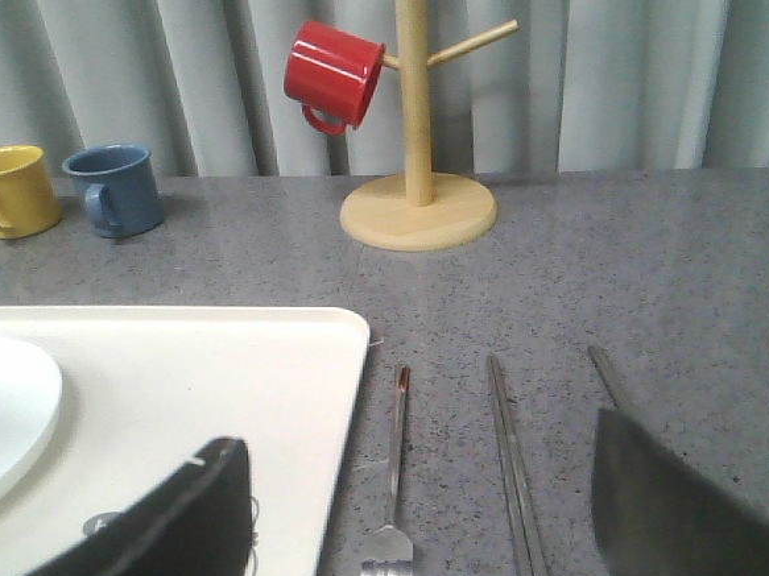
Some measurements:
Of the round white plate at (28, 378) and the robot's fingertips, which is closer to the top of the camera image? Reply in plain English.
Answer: The round white plate at (28, 378) is nearer the top of the camera image than the robot's fingertips.
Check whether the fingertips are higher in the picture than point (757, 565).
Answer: Yes.
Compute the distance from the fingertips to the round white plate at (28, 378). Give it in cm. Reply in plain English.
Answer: The fingertips are 38.9 cm from the round white plate at (28, 378).
